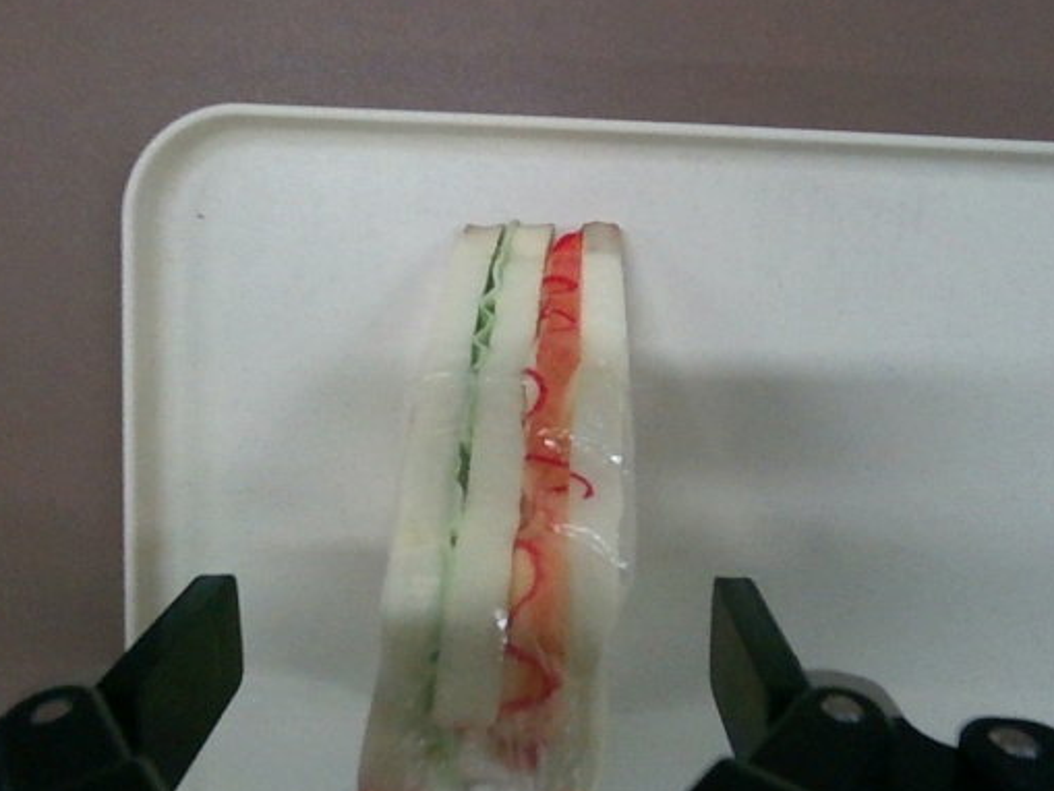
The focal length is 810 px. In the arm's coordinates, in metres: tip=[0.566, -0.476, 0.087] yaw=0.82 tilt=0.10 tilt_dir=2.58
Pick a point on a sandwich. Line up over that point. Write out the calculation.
Sandwich: pixel (518, 510)
Where the gripper would land: (482, 588)
Error right in the picture ≈ 0.007 m
Error up in the picture ≈ 0.016 m
Picture right, in the arm's axes = (cos(yaw), sin(yaw)) = (cos(0.82), sin(0.82)) = (0.682, 0.731)
Picture up, in the arm's axes = (-sin(yaw), cos(yaw)) = (-0.731, 0.682)
Move = error right * picture right + error up * picture up = 0.007 * (0.682, 0.731) + 0.016 * (-0.731, 0.682) = (-0.007, 0.016) m
Target = tip + move = (0.566, -0.476) + (-0.007, 0.016) = (0.559, -0.460) m
Length of the move = sqrt((-0.007)^2 + 0.016^2) = 0.017 m
Already lined up (within 0.02 m)? 0.017 < 0.02, so yes
